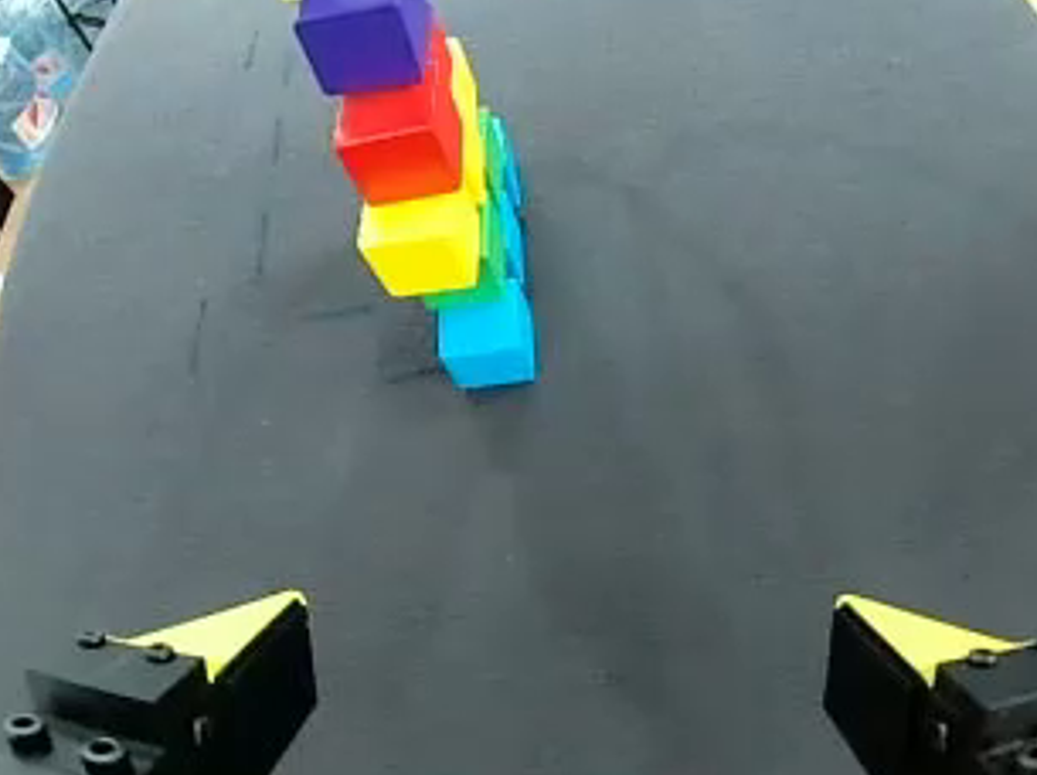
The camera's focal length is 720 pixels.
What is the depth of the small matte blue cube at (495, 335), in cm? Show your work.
Actual size ≈ 3.3 cm
Edge pixels: (441, 343), (532, 330)
Apparent size = √((532 − 441)² + (343 − 330)²) = 92 px
Depth = focal length × actual size / apparent size = 720 × 3.3 / 92 = 25.8 cm
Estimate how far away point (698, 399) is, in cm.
26.6
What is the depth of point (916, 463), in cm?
24.1
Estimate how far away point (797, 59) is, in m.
0.34
